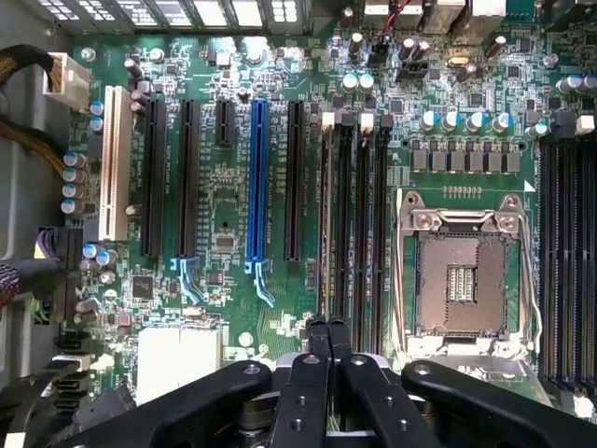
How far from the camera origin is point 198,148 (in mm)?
212

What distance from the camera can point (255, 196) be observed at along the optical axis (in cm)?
20.5

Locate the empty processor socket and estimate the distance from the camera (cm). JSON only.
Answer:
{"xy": [459, 281], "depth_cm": 20.4}

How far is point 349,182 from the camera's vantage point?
0.206 metres

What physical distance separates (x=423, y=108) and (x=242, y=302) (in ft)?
0.497

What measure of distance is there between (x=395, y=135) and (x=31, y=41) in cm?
20.6

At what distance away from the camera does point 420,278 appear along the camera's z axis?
0.672 ft

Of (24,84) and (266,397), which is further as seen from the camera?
(24,84)

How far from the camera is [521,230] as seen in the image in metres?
0.203

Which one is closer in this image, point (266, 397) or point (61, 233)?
point (266, 397)

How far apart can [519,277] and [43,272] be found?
237 mm

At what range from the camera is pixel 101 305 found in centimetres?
21.3

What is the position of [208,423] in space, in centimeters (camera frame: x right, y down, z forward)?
(-2.2, 4.7, 8.8)

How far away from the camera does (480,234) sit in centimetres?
20.3

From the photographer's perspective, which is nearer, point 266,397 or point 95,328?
point 266,397

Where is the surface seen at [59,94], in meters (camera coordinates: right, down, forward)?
(-0.127, -0.071, 0.193)

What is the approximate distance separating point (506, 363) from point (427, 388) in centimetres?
13.0

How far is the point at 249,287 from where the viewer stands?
21.0 cm
